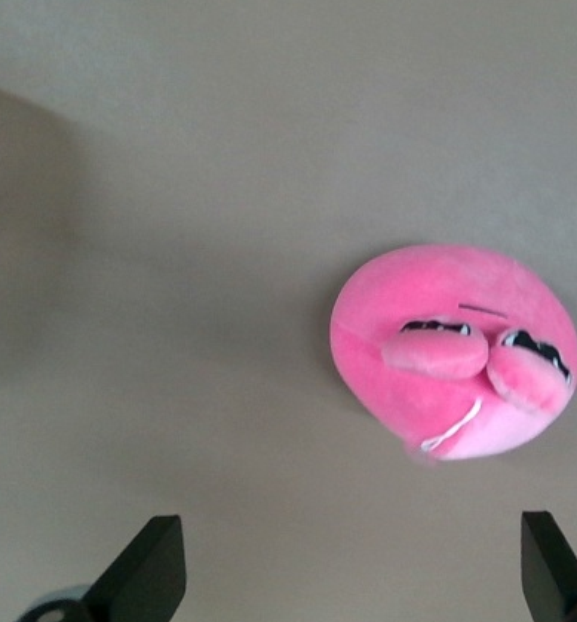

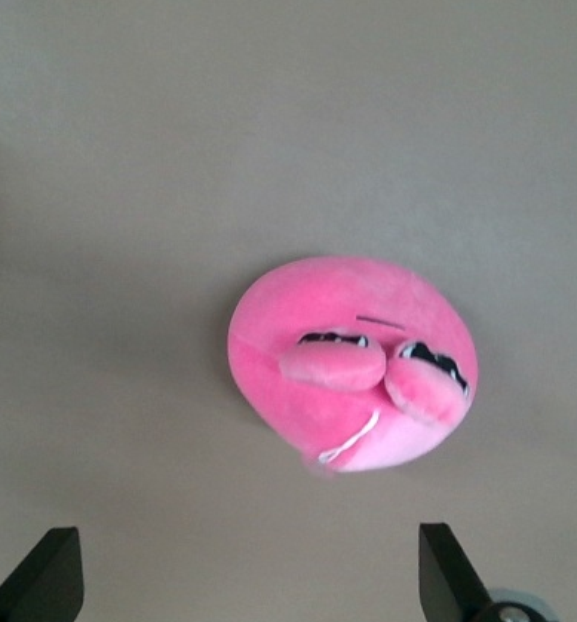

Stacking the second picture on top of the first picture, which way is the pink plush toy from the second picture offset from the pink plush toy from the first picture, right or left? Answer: left
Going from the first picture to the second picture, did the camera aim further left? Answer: no
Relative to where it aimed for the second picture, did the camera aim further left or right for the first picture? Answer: left
